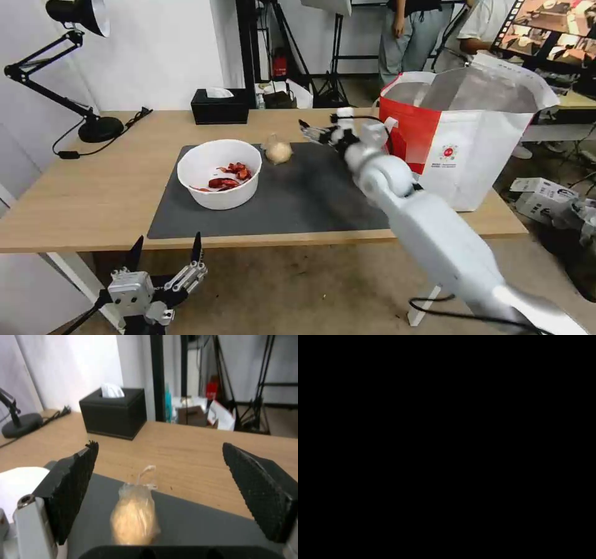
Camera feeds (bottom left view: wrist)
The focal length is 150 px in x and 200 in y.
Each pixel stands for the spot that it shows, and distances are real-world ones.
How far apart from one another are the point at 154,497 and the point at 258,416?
6.238 ft

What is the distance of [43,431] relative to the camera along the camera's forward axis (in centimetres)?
61.6

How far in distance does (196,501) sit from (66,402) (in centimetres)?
69.3

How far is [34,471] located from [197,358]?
1.422 metres

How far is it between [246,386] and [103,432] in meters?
2.436

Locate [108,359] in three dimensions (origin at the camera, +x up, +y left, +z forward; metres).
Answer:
(0.235, 0.149, 0.539)

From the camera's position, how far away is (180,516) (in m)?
0.282

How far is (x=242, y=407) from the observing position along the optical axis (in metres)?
2.358

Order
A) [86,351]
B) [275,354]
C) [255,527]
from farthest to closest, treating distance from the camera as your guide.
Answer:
1. [275,354]
2. [86,351]
3. [255,527]

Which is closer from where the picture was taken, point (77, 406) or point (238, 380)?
point (77, 406)

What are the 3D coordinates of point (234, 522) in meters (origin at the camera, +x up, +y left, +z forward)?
(-0.099, -0.148, 0.262)

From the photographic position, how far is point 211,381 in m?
2.256

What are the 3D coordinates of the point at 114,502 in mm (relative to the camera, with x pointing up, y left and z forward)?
(-90, 76, 326)

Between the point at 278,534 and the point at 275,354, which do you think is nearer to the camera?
the point at 278,534

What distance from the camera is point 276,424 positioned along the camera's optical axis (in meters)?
1.960

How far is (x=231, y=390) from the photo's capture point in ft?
6.824

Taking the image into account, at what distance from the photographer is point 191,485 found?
0.331m

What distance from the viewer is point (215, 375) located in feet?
7.616

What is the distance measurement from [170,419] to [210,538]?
24.15 inches

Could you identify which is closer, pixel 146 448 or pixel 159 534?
pixel 159 534

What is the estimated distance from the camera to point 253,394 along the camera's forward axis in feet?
7.328

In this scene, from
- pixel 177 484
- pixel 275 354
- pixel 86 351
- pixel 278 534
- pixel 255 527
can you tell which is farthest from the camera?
pixel 275 354

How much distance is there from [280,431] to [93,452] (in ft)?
7.875
